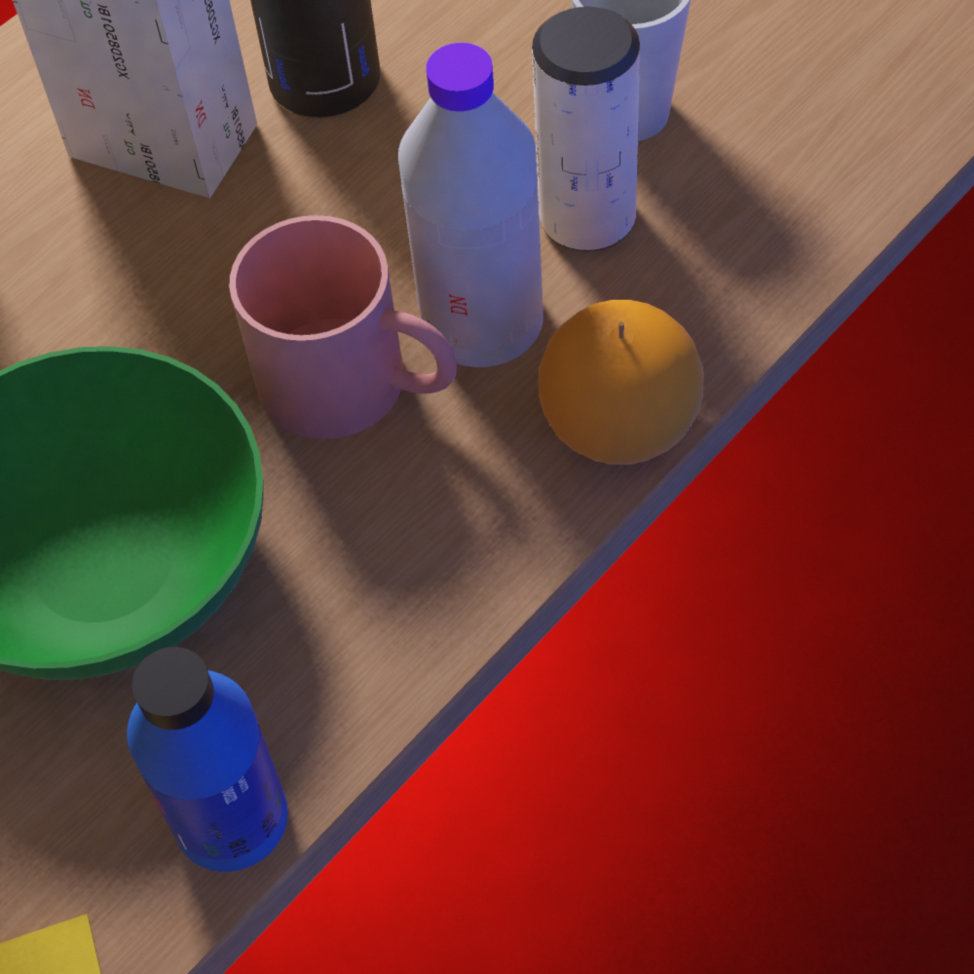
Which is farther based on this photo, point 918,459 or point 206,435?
point 918,459

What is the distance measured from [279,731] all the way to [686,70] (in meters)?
0.466

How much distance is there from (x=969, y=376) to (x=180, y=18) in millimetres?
1054

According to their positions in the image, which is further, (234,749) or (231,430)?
(231,430)

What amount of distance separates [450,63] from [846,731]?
0.920 m

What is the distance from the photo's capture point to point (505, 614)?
2.911 feet

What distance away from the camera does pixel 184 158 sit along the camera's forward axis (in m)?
1.016

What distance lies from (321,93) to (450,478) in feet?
0.848

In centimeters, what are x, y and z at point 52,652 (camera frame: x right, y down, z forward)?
(-20.6, 7.8, 87.6)

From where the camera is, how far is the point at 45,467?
931mm

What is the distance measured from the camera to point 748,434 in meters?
1.759

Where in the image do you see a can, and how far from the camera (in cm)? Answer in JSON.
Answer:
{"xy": [586, 126], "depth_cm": 91.7}

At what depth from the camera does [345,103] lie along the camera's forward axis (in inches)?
41.61

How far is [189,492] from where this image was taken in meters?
0.923

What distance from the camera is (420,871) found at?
1.544 m

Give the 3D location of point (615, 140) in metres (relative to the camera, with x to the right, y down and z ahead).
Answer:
(0.065, -0.175, 0.932)

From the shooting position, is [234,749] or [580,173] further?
[580,173]

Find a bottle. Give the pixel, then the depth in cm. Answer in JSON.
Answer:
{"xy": [205, 762], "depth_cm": 73.9}

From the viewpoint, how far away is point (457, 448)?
3.084 ft
